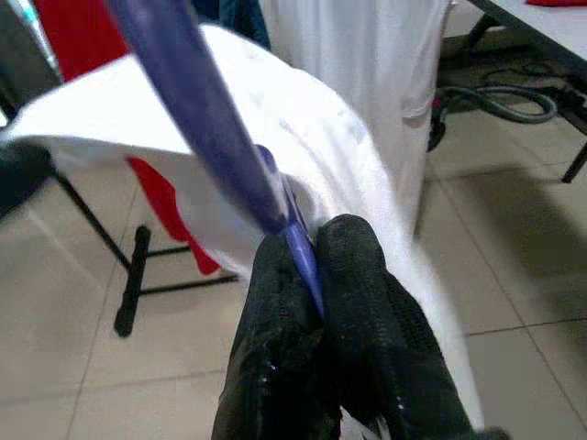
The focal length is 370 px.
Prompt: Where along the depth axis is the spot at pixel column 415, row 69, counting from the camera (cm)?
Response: 59.5

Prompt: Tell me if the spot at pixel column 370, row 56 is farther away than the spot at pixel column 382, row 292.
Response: yes

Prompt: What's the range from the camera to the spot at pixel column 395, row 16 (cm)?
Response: 57.2

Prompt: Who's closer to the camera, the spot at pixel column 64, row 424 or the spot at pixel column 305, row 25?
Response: spot at pixel column 305, row 25

